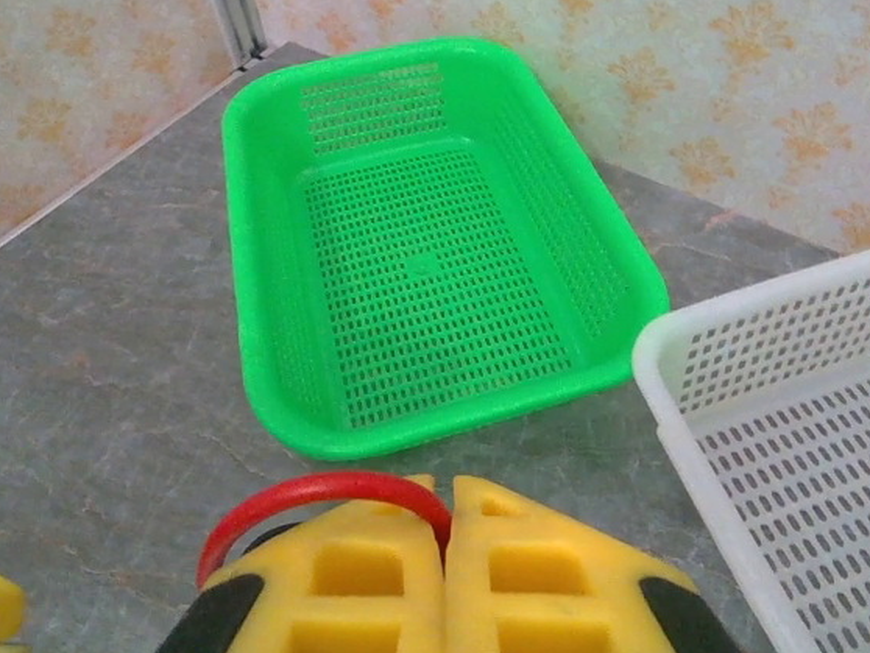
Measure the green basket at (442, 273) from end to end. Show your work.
Physical size ≈ 26.4 cm
Opposite edges: (235, 287), (606, 189)
Size in the image = sqrt((606 - 235)^2 + (287 - 189)^2) = 384 px
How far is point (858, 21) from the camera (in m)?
0.40
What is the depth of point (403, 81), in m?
0.57
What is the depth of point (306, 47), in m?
0.75
